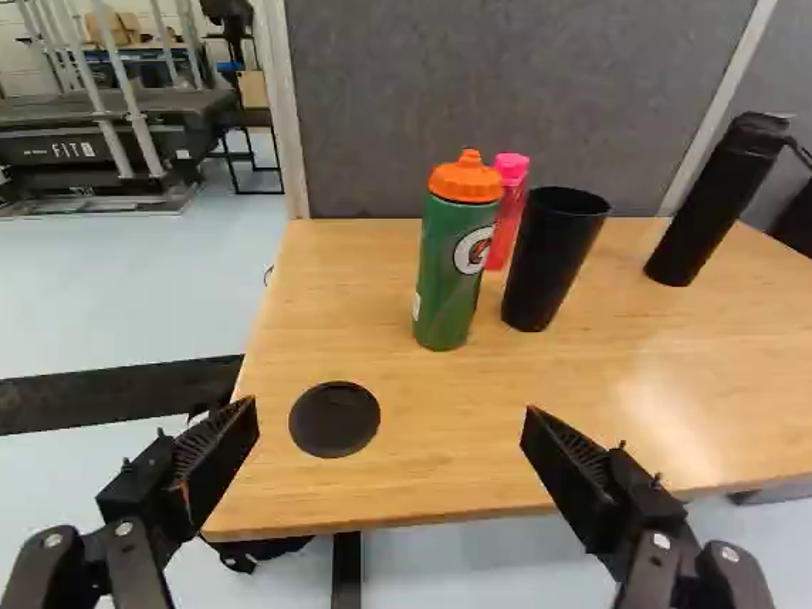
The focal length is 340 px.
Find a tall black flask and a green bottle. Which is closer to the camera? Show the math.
Tall black flask: pixel (717, 199), depth ≈ 47.2 cm
Green bottle: pixel (447, 284), depth ≈ 36.1 cm
Depths: 36.1 < 47.2
Answer: green bottle
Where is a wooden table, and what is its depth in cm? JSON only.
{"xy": [419, 477], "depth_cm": 30.4}
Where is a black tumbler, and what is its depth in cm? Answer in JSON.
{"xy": [554, 257], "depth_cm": 38.1}
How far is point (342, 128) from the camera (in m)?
0.630
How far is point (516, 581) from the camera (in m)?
0.820
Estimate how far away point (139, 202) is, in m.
2.391
